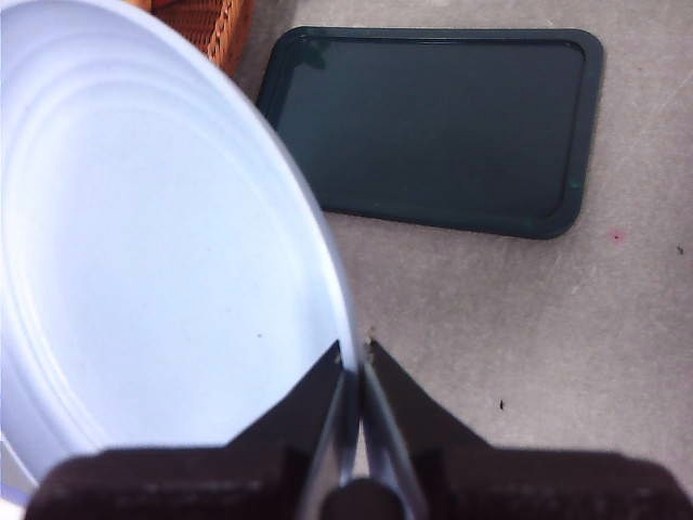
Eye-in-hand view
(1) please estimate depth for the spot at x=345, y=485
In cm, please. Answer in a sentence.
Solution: The spot at x=345, y=485 sits 7.4 centimeters from the camera.
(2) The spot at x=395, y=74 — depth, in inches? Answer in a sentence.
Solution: The spot at x=395, y=74 is at a depth of 15.9 inches.
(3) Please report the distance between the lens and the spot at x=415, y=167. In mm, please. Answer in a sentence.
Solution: Relative to the camera, the spot at x=415, y=167 sits at a depth of 375 millimeters.
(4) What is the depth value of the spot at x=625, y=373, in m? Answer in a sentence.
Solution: The spot at x=625, y=373 has a depth from the camera of 0.302 meters.
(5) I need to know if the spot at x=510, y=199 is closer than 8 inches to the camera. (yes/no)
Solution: no
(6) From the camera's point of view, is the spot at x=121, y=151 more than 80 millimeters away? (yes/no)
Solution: yes
